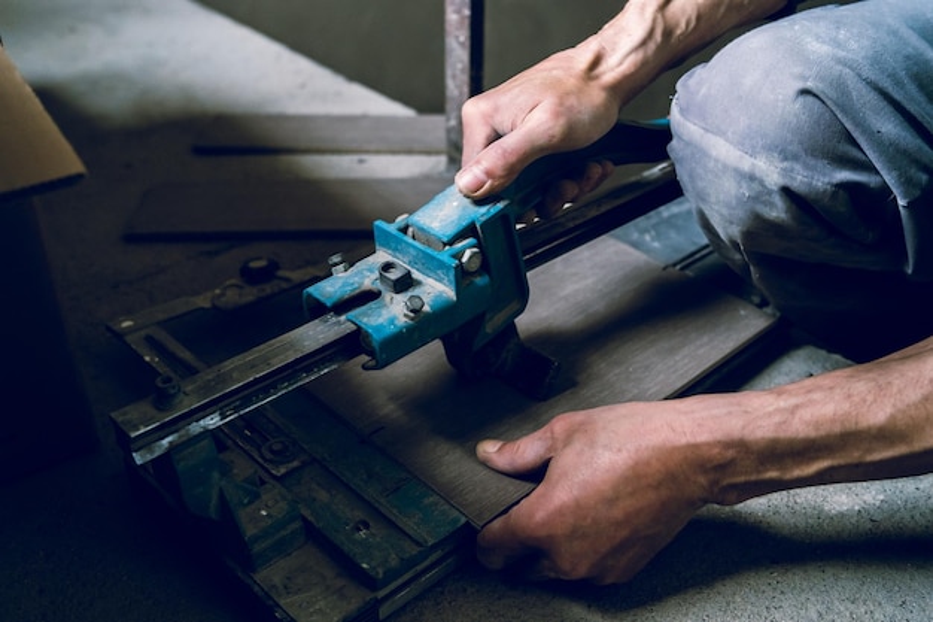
Width of the blue painted metal part near column 459, row 257 please. (Unit: inches) Use a full sentence.
The real width of the blue painted metal part near column 459, row 257 is roughly 4 inches.
